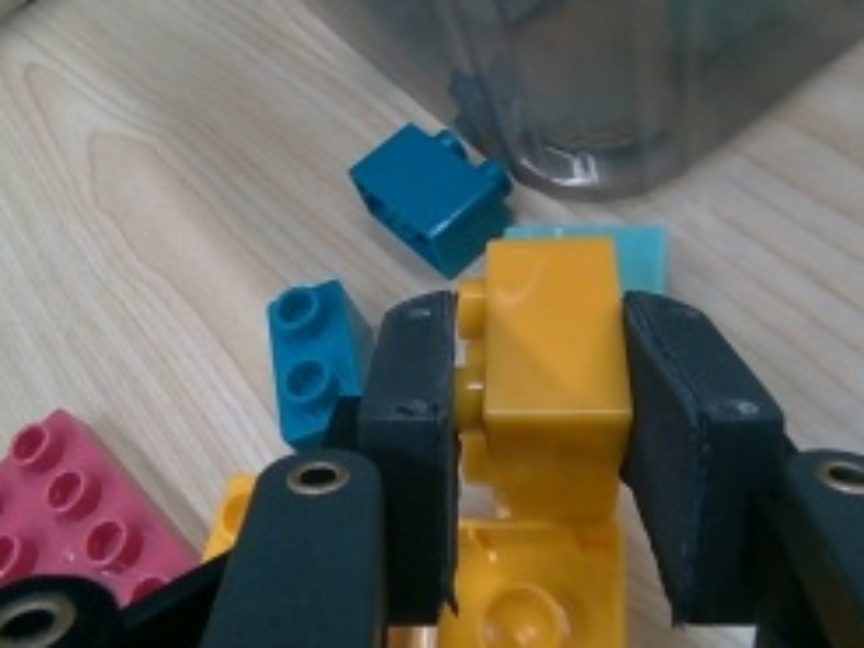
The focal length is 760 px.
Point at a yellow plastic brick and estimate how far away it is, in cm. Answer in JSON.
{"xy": [543, 408], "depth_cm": 8.5}
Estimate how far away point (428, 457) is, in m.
0.07
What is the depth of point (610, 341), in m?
0.09
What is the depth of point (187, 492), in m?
0.15
